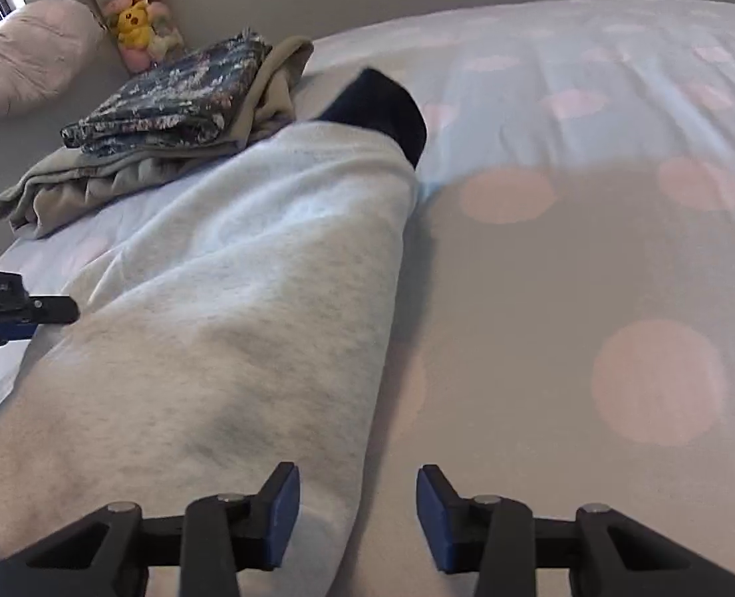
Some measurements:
When you look at this photo, can you tell me which of the two, pixel x=383, y=480 or pixel x=14, y=58, is positioned farther away from the camera that took it? pixel x=14, y=58
In this image, which is closer: pixel x=504, y=226 or pixel x=42, y=115? pixel x=504, y=226
How far apart are pixel x=383, y=480 and pixel x=14, y=58 in real space, point to point, in cm? A rough figure will do. Digits only. 177
Please determine how far apart pixel x=688, y=97 and pixel x=504, y=226 are. In cm, please. A rough figure will do. Digits only. 31
I need to know: is pixel x=567, y=467 nearer the camera than pixel x=688, y=97 is? Return a boolean. True
